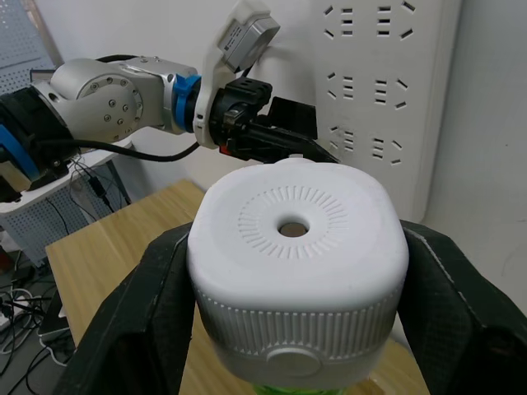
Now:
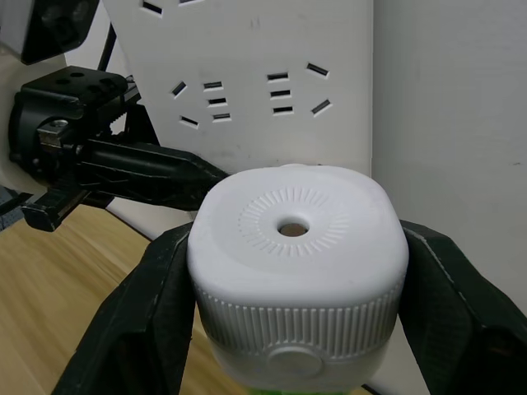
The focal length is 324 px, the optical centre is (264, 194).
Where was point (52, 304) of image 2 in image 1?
hidden
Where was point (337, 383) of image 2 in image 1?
on the gripper
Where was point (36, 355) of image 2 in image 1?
hidden
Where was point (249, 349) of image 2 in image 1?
on the gripper
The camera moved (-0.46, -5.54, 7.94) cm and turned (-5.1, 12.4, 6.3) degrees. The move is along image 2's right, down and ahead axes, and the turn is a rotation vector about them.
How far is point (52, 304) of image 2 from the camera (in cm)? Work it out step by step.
Same point in image 1: hidden, so can't triangulate
Depth ≈ 41.1 cm
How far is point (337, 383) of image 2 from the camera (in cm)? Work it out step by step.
Same point in image 1: it moves with the camera, so can't triangulate
Depth ≈ 8.1 cm
